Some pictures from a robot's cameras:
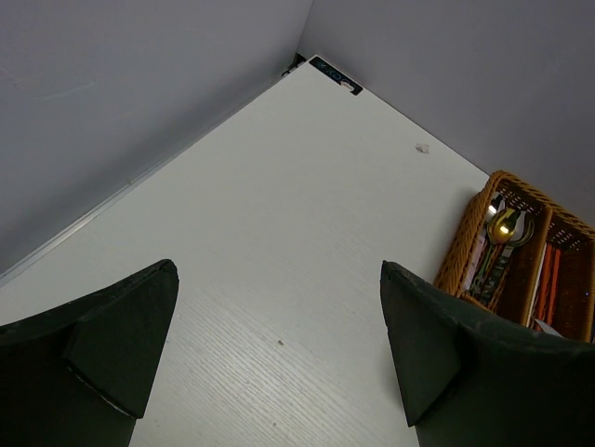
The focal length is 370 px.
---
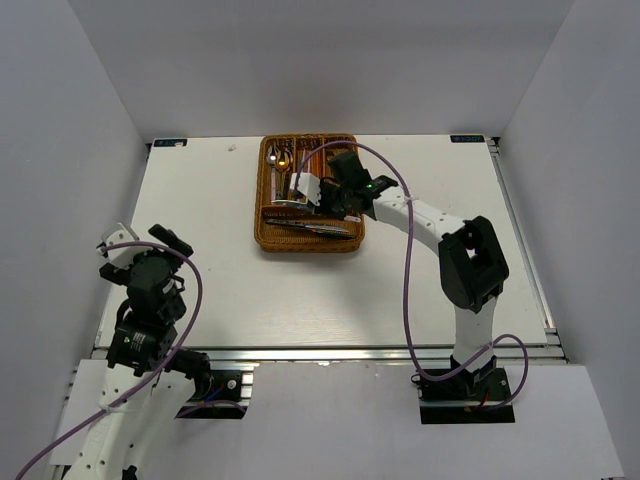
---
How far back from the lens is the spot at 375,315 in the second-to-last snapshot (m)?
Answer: 0.451 metres
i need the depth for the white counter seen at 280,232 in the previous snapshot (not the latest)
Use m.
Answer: 0.472 metres
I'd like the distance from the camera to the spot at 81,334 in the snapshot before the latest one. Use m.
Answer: 0.082 metres
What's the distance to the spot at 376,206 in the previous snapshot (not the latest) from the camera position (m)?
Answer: 0.543 metres
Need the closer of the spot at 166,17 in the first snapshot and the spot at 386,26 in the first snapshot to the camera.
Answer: the spot at 166,17 in the first snapshot
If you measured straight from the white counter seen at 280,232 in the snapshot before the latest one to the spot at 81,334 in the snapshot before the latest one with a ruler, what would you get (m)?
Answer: 0.392 metres
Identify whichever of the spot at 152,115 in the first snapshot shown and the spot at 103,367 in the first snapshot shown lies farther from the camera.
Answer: the spot at 152,115 in the first snapshot shown
